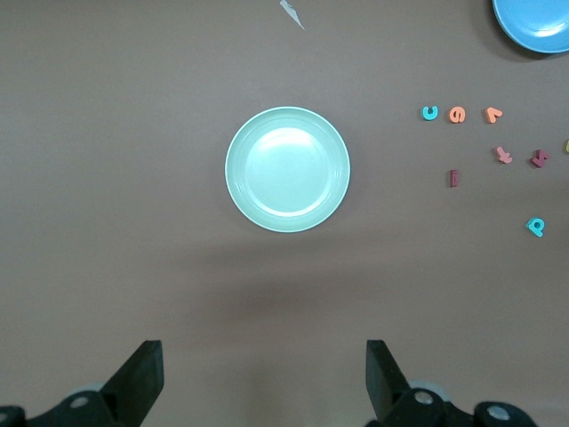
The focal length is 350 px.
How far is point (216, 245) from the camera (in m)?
0.587
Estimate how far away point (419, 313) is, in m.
0.613
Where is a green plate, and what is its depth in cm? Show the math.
Pixel: (287, 162)
Endpoints: (225, 169), (349, 169)
Size in pixels = 349 - 225 = 124 px
Real size: about 19.7 cm
Distance = focal length * real size / size in pixels = 350 * 19.7 / 124 = 55.6 cm
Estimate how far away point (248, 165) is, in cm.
55.9
